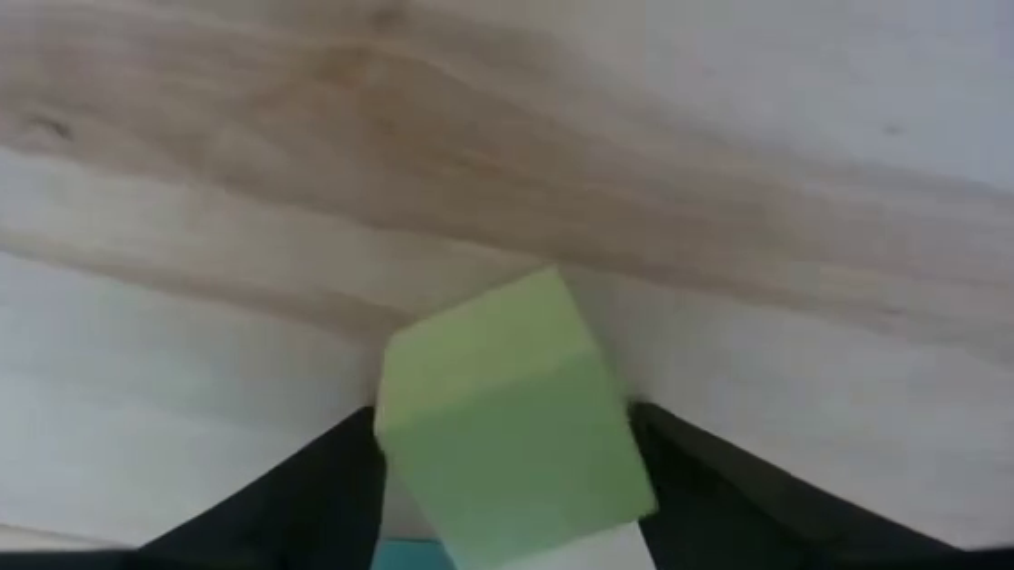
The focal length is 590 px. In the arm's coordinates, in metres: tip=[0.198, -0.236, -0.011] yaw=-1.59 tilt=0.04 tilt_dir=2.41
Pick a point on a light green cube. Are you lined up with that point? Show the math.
Light green cube: pixel (517, 409)
Where the gripper would land: (508, 431)
Offset right in the image ≈ 0.000 m
Offset up in the image ≈ 0.018 m
Image right, in the arm's axes = (cos(yaw), sin(yaw)) = (cos(-1.59), sin(-1.59)) = (-0.019, -1.000)
Image up, in the arm's axes = (-sin(yaw), cos(yaw)) = (1.000, -0.019)
Move = offset right × image right + offset up × image up = 0.000 × (-0.019, -1.000) + 0.018 × (1.000, -0.019) = (0.018, 0.000) m
New position = tip + move = (0.198, -0.236) + (0.018, 0.000) = (0.216, -0.236) m
Distance to move = √(0.018² + 0.000²) = 0.018 m
Lined up (within 0.02 m)? 0.018 < 0.02, so yes
